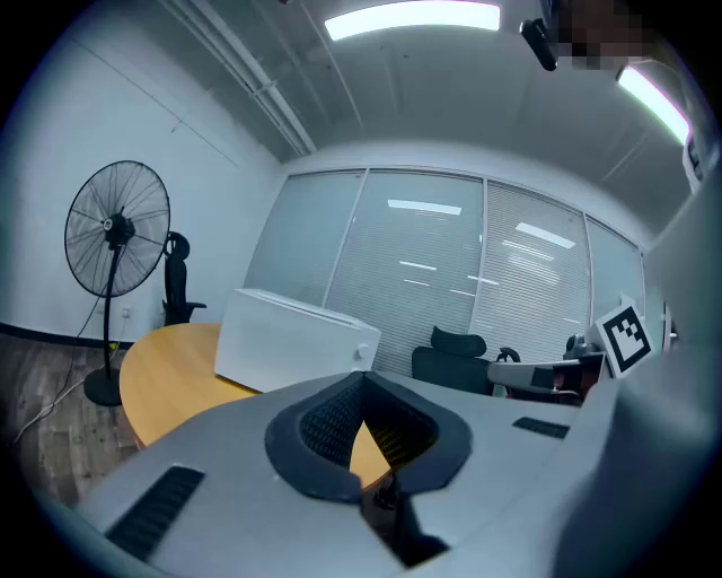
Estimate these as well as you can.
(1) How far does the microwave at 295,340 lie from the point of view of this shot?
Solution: 0.39 m
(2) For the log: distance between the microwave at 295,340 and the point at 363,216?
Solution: 1.26 m
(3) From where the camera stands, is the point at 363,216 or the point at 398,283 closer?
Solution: the point at 398,283
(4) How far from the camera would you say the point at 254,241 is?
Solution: 1.74 m
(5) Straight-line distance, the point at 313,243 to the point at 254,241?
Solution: 0.84 m
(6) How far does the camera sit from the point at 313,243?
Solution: 1.49 m
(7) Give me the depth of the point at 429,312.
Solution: 1.11 m
